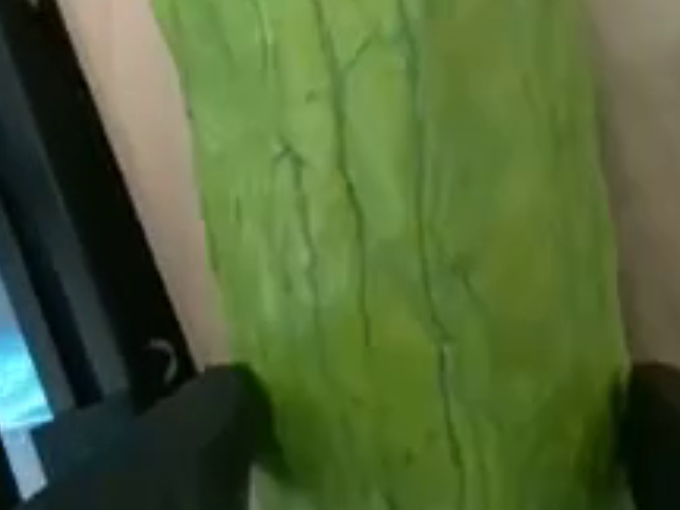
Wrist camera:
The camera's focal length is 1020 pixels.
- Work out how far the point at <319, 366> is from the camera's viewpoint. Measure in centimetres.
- 9.8 cm
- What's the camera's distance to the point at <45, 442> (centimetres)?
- 15.9 cm
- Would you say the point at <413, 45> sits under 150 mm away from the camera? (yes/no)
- yes
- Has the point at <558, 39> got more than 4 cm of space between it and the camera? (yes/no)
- yes
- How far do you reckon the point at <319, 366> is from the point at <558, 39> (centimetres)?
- 4.0 cm
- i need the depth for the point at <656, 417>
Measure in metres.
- 0.091 m
